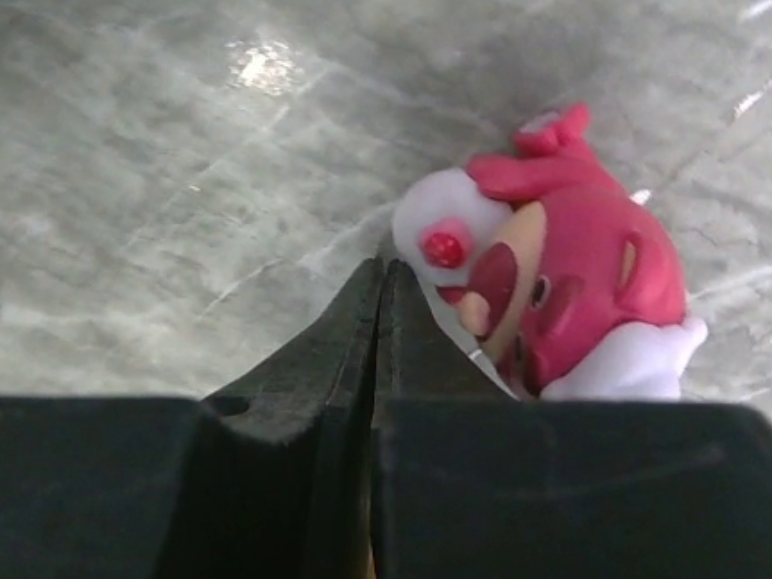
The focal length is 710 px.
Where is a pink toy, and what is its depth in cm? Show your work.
Position in the image: (557, 271)
Edge pixels: (474, 336), (655, 220)
Size in pixels = √((655 - 474)² + (336 - 220)²) = 215 px
Actual size ≈ 3.3 cm
Depth = focal length × actual size / size in pixels = 710 × 3.3 / 215 = 10.9 cm
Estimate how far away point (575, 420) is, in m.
0.033
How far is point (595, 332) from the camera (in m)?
0.098
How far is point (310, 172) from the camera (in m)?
0.150
